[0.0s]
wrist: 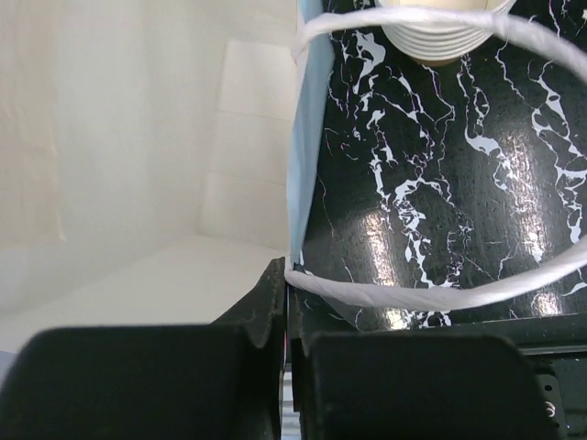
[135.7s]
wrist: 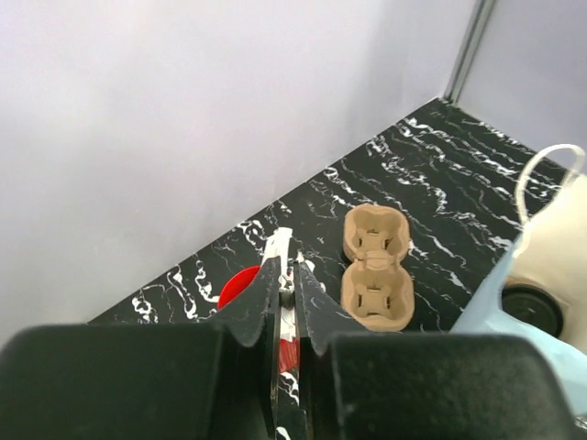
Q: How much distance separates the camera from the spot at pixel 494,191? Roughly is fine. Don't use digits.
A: Seventy-two centimetres
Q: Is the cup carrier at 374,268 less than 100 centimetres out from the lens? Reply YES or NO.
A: YES
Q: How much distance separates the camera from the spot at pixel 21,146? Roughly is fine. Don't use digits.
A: Thirty-six centimetres
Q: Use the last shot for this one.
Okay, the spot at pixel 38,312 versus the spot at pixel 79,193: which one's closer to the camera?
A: The spot at pixel 79,193
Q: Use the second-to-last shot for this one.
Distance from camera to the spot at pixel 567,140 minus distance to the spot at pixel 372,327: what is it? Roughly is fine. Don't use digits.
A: Twenty-three centimetres
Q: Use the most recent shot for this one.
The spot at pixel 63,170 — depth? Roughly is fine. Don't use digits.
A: Forty-one centimetres
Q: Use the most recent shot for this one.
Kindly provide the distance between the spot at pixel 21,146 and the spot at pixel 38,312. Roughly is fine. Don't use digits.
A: Twenty-eight centimetres
